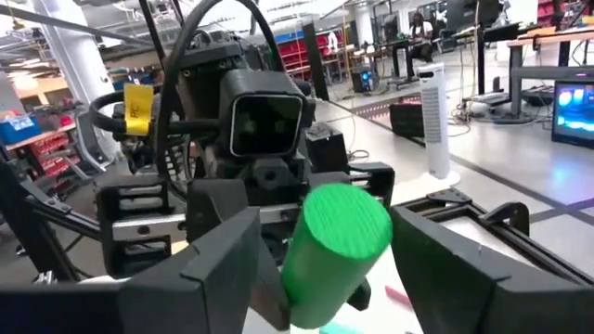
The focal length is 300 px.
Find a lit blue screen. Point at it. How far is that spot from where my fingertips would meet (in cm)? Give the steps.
Where the fingertips would meet: pixel (326, 218), depth ~ 10.9 cm
Lit blue screen: pixel (574, 110), depth ~ 246.8 cm
Ahead = object depth - fingertip depth = 246.8 - 10.9 = 235.9 cm
Right of the fingertips ~ 227.6 cm
Down from the fingertips ~ -48.0 cm
Straight-line distance = sqrt(ahead**2 + right**2 + down**2) = sqrt(235.9**2 + 227.6**2 + (-48.0)**2) = 331.3 cm
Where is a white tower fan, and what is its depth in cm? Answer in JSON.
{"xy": [434, 121], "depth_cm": 236.5}
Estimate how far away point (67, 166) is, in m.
3.49
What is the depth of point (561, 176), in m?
2.09
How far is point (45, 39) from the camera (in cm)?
418.6
